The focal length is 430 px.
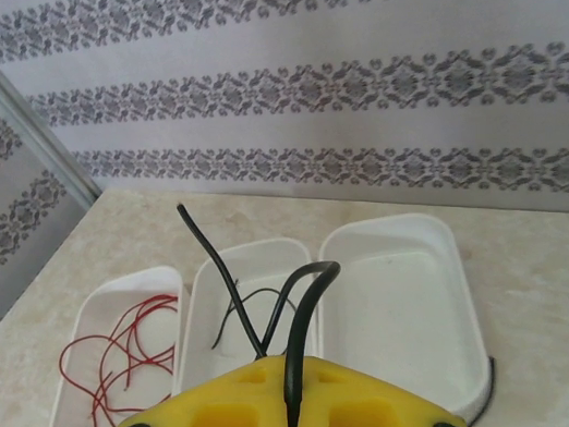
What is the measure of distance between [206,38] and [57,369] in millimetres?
522

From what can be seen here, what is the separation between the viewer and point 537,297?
490mm

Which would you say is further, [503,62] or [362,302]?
[362,302]

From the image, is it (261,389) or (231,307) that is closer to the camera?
(261,389)

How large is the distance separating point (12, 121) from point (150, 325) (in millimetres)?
480

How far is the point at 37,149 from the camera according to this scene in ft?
2.738

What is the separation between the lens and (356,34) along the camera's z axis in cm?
47.8

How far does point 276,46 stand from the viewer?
524 mm

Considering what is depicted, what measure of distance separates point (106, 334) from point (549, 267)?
1.971 ft

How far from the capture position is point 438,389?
453mm

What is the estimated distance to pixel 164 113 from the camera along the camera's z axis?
685 mm

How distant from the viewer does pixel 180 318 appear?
54.3cm

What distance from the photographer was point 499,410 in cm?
42.5

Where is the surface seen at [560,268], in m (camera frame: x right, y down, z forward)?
(0.328, 0.065, 0.504)

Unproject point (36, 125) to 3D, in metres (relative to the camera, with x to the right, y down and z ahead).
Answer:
(-0.473, -0.167, 0.811)

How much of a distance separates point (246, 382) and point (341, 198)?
622 mm

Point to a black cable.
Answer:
(294, 321)

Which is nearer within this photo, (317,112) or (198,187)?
(317,112)
